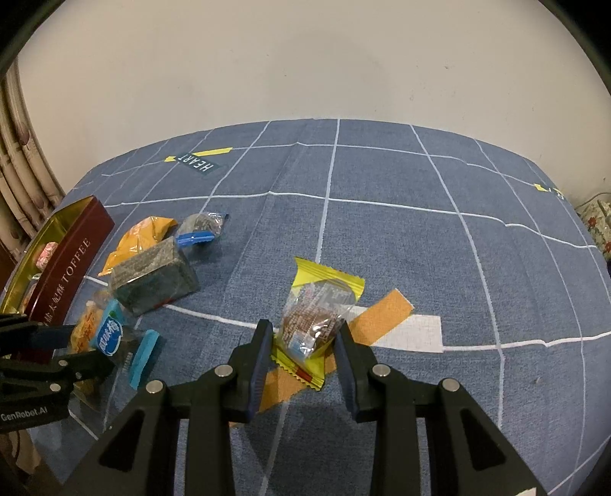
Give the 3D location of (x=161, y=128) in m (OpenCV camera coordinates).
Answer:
(-0.329, -0.318, 0.410)

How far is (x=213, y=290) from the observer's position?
0.505 feet

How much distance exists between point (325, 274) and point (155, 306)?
12.5 centimetres

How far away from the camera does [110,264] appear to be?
15.2 cm

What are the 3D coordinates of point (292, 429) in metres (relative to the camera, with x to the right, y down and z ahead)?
(-0.004, 0.083, 0.096)

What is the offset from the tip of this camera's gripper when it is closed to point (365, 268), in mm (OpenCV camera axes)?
(42, -33, 24)

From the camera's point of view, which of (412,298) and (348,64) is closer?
(412,298)

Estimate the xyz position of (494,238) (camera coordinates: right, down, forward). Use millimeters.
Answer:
(172, -23, 157)

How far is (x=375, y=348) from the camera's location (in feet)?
0.388

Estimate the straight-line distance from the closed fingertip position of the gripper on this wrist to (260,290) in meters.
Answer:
0.040

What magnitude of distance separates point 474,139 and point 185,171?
493 millimetres

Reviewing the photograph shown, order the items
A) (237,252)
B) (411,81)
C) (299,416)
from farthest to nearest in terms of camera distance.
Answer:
(411,81) > (237,252) > (299,416)

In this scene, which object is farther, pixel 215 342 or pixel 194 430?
pixel 215 342

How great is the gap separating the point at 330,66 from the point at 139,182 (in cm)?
36.9

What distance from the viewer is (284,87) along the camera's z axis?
32.4cm

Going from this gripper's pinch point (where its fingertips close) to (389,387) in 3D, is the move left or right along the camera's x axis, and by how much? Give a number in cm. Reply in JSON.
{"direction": "right", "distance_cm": 2.8}

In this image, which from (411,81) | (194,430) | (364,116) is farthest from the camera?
(364,116)

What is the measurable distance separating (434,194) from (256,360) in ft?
0.714

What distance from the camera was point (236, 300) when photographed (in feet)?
0.484

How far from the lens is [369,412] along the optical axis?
0.205ft

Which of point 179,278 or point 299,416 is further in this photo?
point 179,278

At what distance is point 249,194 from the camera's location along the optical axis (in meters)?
0.224

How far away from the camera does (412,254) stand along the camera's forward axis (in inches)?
6.16

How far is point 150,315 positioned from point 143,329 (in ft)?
0.038

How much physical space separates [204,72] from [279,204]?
0.368 m

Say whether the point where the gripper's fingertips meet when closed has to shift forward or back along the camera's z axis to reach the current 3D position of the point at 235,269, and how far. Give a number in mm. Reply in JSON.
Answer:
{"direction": "forward", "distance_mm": 35}

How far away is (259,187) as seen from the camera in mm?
229
